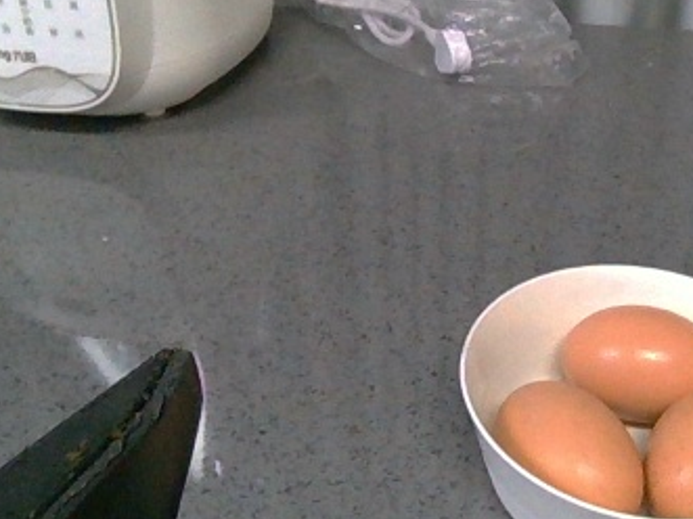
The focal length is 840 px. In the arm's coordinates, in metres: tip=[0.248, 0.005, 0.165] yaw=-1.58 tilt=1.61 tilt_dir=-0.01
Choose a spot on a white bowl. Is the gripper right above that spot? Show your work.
White bowl: at (511, 342)
Where the gripper would land: below the picture
Offset right in the picture ≈ 0.008 m
Offset up in the picture ≈ 0.166 m
Picture right, in the arm's axes = (cos(yaw), sin(yaw)) = (cos(-1.58), sin(-1.58)) = (-0.009, -1.000)
Picture up, in the arm's axes = (-sin(yaw), cos(yaw)) = (1.000, -0.009)
Move = offset right · picture right + offset up · picture up = 0.008 · (-0.009, -1.000) + 0.166 · (1.000, -0.009) = (0.166, -0.009) m
Goal = tip + move = (0.248, 0.005) + (0.166, -0.009) = (0.414, -0.004) m
Length of the move = √(0.166² + (-0.009)²) = 0.166 m
Lined up (within 0.02 m)? 0.166 ≥ 0.02, so no
